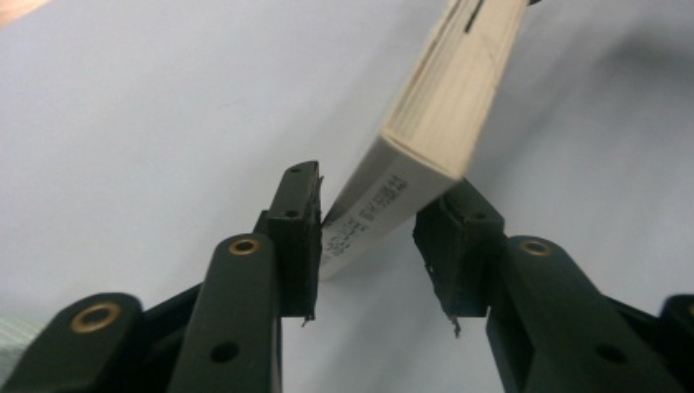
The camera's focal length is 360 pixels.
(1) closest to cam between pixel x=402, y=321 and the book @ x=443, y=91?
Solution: The book @ x=443, y=91
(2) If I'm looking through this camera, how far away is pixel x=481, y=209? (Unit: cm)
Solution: About 8.2 centimeters
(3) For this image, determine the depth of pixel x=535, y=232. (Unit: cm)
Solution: About 18.6 centimeters
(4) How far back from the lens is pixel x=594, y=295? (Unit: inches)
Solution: About 2.4 inches
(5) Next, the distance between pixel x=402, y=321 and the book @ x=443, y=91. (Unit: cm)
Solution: About 12.1 centimeters
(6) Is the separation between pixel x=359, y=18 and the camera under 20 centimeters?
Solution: No
